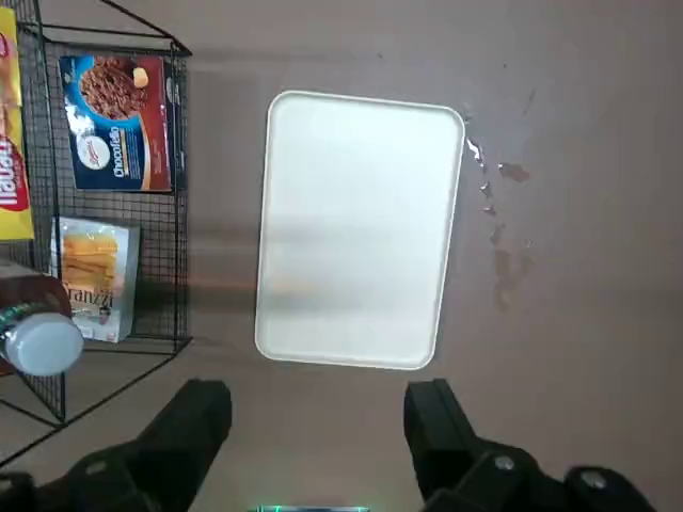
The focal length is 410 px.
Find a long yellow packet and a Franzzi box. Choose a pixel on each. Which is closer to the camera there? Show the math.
Long yellow packet: at (15, 203), depth ≈ 36.6 cm
Franzzi box: at (114, 95), depth ≈ 48.6 cm
Comparison: 36.6 < 48.6
Closer to the camera: long yellow packet
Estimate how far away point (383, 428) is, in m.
0.65
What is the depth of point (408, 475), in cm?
66.3
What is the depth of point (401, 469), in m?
0.66
